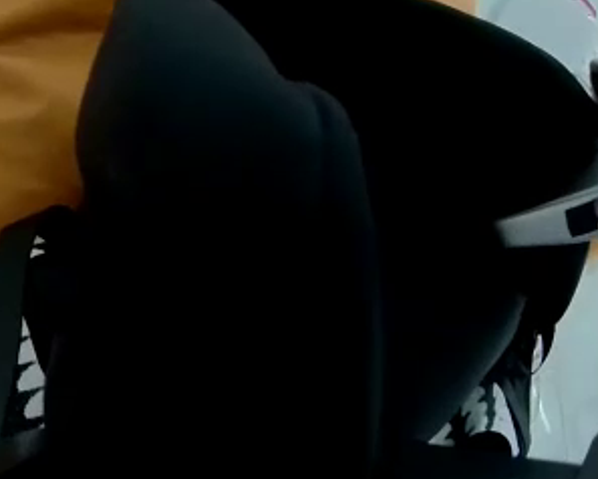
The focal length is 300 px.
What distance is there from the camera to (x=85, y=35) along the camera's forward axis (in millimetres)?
146

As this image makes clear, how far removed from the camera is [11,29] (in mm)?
108

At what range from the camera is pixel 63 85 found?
135 mm

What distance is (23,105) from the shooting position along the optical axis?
120mm

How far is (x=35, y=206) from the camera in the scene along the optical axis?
13.9 centimetres
